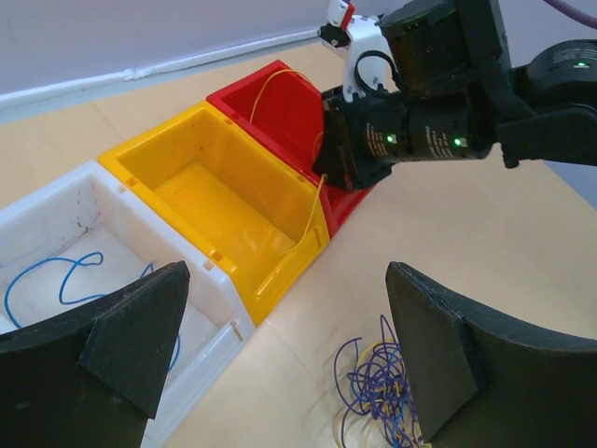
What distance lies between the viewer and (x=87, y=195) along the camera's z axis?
0.288 m

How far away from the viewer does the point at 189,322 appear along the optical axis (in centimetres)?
31.3

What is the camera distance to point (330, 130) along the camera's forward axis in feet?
1.135

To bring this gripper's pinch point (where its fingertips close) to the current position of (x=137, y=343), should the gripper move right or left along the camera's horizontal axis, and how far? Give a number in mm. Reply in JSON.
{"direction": "left", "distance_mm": 42}

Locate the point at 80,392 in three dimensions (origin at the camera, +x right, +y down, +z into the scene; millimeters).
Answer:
(-48, 36, 79)

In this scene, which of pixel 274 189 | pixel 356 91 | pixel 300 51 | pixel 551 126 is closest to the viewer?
pixel 551 126

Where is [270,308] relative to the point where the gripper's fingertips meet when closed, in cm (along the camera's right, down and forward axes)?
(-2.0, 5.3, 16.8)

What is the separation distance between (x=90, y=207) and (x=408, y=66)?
270mm

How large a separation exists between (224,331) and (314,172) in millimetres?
207

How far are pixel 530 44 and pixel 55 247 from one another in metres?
0.753

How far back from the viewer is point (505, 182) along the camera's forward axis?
23.01 inches

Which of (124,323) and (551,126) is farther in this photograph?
(551,126)

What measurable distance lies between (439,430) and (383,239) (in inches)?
13.67

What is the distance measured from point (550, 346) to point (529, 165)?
2.266 feet

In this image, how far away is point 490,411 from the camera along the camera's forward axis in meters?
0.071

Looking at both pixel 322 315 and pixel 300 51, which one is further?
pixel 300 51

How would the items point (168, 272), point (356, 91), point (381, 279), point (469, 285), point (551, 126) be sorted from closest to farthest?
point (168, 272) < point (551, 126) < point (356, 91) < point (381, 279) < point (469, 285)

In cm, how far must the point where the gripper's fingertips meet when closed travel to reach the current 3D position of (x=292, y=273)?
18.3

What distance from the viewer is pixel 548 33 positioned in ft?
1.955

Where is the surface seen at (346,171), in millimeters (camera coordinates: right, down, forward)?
(43, -55, 345)

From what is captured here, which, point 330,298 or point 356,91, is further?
point 330,298

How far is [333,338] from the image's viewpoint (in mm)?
352

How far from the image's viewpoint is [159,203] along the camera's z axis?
278mm

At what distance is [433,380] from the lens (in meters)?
0.101

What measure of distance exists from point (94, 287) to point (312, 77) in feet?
1.384

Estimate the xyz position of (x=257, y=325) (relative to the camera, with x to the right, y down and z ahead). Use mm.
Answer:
(-37, 82, 311)

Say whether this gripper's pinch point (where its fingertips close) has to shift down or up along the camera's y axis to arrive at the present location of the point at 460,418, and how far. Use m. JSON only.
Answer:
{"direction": "down", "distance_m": 0.028}
